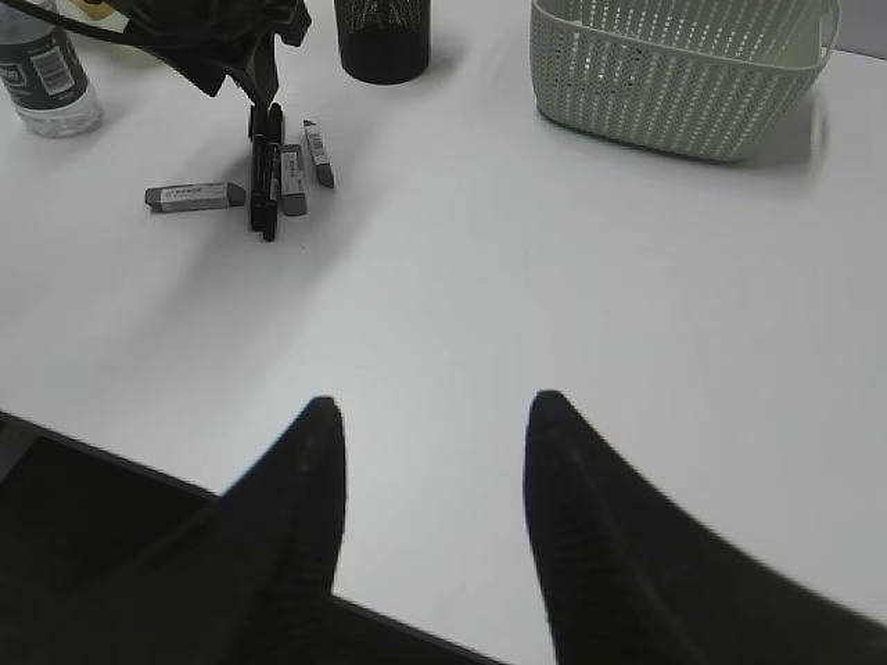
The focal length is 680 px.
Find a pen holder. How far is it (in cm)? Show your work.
Pixel: (381, 33)
Opposite edges: (338, 42), (430, 42)
Span in pixels = 430 - 338 = 92 px
Physical span ~ 7.3 cm
Distance = focal length * physical span / span in pixels = 680 * 7.3 / 92 = 54.0 cm
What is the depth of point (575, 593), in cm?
9.0
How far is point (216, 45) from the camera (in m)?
0.366
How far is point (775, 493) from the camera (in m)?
0.347
